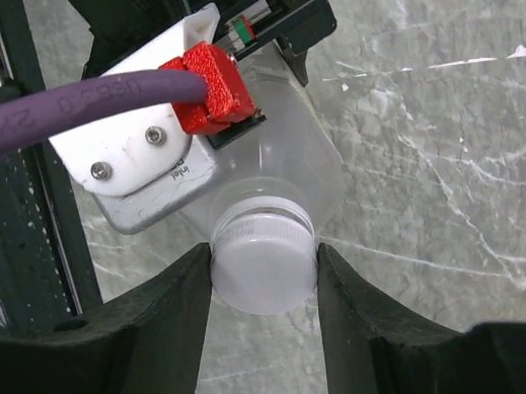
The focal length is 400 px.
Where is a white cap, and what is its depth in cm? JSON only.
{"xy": [263, 256], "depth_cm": 13.9}
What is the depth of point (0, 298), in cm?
37.9
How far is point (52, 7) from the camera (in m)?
0.32
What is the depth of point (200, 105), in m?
0.09
